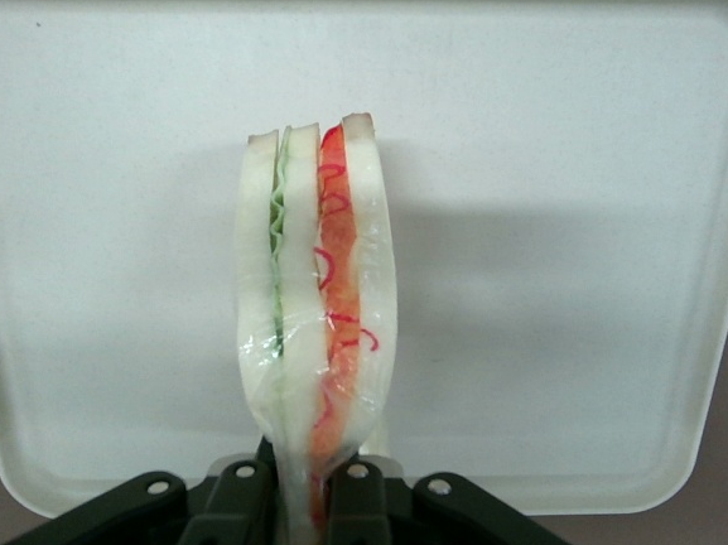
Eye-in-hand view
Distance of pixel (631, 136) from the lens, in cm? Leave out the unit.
22.7
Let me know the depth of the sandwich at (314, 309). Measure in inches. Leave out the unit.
5.2
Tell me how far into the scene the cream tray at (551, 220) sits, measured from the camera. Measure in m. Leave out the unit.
0.237
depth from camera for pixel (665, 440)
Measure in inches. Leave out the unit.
10.9
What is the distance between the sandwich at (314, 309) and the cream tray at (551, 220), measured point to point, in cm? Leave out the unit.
15.2
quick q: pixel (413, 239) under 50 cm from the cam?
yes
